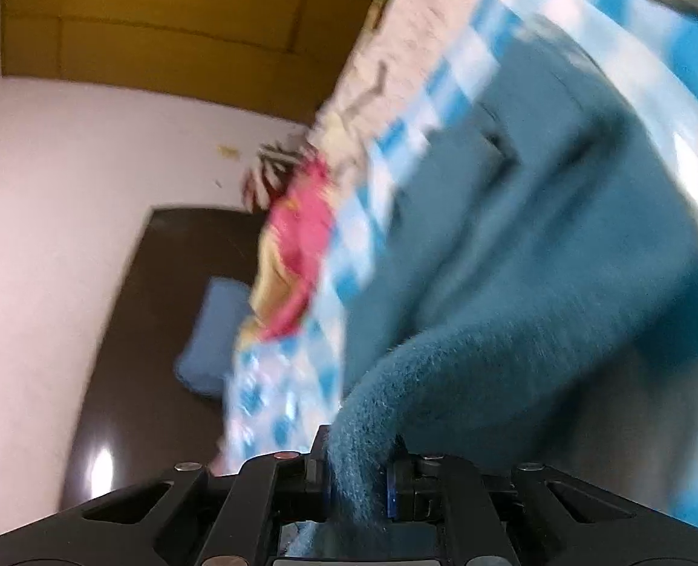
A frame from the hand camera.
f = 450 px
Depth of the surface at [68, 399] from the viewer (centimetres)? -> The surface at [68, 399] sits about 119.8 centimetres away.
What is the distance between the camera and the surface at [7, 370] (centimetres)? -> It's roughly 116.5 centimetres from the lens.
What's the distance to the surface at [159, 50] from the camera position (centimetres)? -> Somewhere near 209.5 centimetres.
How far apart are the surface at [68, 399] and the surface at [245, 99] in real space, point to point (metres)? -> They're about 1.875 metres apart.
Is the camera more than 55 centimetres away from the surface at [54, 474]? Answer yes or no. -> Yes
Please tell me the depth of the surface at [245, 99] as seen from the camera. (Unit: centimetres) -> The depth is 239.3 centimetres.
